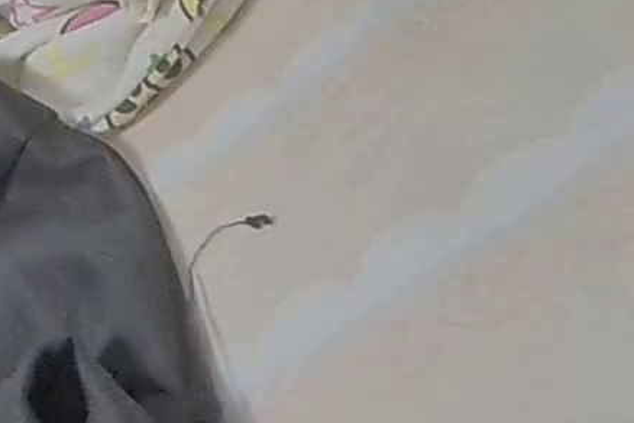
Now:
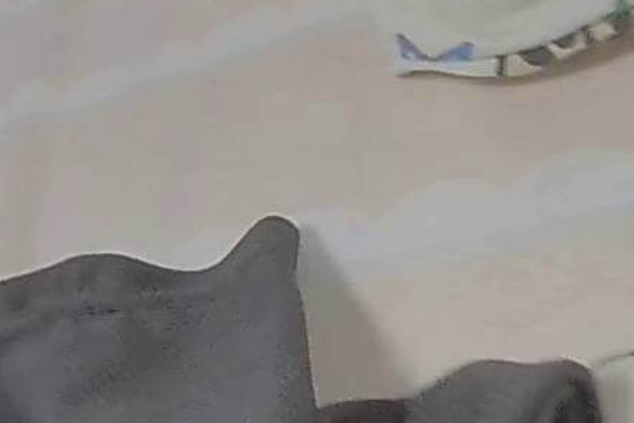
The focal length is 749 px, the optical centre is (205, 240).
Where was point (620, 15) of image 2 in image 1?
[159, 63]
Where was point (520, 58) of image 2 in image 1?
[117, 113]
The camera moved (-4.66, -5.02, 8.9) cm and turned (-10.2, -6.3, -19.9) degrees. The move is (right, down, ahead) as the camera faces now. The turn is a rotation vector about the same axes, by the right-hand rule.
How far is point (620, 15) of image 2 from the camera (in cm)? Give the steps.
In image 1: (159, 63)
Lens distortion: too large to triangulate
Depth ~ 13.7 cm
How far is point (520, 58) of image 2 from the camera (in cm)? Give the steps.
In image 1: (117, 113)
Lens distortion: too large to triangulate
Depth ~ 15.0 cm
